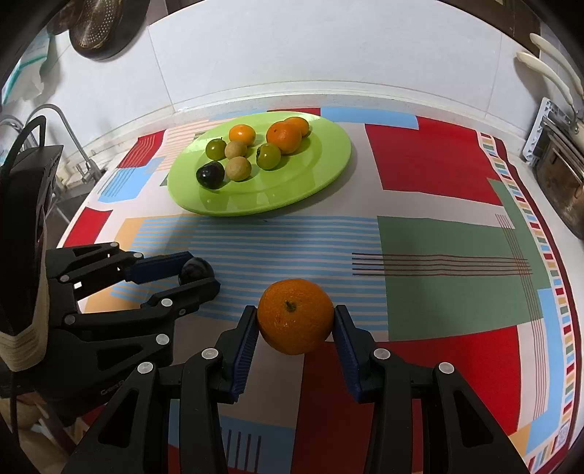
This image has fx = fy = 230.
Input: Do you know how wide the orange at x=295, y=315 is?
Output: About 3.8 cm.
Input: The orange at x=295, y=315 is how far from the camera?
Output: About 10.0 cm.
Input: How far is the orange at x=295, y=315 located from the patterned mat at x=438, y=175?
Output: About 24.0 cm.
